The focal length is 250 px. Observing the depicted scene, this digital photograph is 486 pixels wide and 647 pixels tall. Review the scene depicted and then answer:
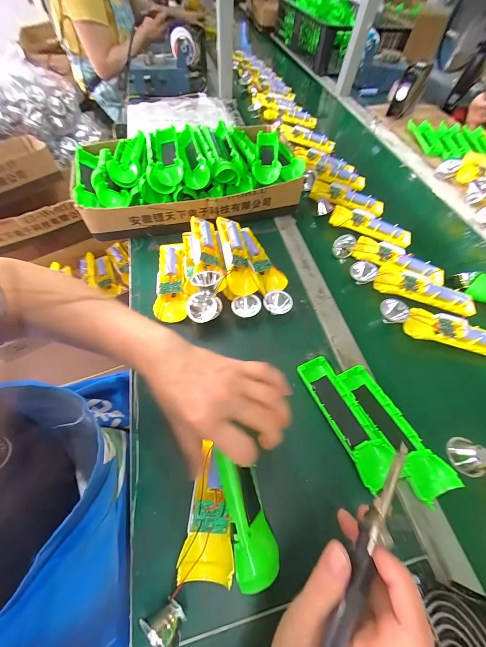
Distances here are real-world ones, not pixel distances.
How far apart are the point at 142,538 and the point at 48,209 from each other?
2.203ft

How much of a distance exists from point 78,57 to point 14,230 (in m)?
0.94

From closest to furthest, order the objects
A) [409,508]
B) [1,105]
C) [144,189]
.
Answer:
[409,508]
[144,189]
[1,105]

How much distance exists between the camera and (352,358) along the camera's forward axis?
36.9cm

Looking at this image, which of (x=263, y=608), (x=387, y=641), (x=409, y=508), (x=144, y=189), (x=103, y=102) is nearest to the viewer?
(x=387, y=641)

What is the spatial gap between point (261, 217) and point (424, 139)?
0.63 m

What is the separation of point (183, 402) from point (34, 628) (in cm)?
14.9

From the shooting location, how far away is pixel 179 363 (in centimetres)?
23.8

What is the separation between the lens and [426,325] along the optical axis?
0.39 meters

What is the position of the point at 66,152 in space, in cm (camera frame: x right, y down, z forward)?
(-59.2, -57.3, 82.2)

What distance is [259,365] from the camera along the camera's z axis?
0.796 ft

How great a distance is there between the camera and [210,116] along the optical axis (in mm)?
816

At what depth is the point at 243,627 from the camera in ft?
0.74

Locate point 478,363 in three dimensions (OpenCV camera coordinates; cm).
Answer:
(38.3, 6.4, 40.0)

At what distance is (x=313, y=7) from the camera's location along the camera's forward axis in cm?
122.4

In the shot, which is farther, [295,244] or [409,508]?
[295,244]

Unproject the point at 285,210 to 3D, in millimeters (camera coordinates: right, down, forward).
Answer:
(89, -240, 520)

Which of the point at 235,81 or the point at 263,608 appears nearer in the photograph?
the point at 263,608

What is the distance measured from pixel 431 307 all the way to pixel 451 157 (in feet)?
1.86

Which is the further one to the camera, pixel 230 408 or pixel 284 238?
pixel 284 238

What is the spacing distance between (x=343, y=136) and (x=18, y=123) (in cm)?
125.5

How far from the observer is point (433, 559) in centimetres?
25.5

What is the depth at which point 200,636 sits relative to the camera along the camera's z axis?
0.738ft
